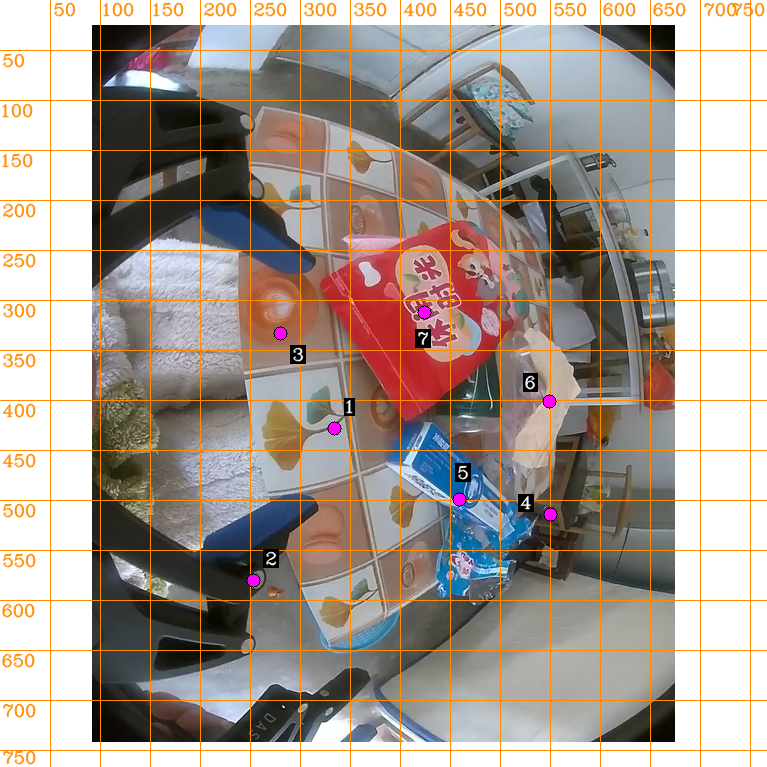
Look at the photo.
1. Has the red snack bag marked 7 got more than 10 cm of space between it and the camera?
yes
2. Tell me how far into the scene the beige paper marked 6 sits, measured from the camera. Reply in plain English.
The camera is 21.4 cm from the beige paper marked 6.
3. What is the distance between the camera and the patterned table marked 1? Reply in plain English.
The patterned table marked 1 sits about 21.1 cm away.
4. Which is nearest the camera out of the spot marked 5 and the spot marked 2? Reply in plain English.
The spot marked 2, it seems.
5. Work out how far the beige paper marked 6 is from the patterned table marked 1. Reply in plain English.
approx 18.5 cm
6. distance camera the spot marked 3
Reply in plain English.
Around 18.9 cm.
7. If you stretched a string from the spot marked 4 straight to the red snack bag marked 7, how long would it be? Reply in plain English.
Looks like 160.1 cm.
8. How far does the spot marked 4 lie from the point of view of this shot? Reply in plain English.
About 126.0 cm.
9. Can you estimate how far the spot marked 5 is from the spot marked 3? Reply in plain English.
It's about 22.2 cm.
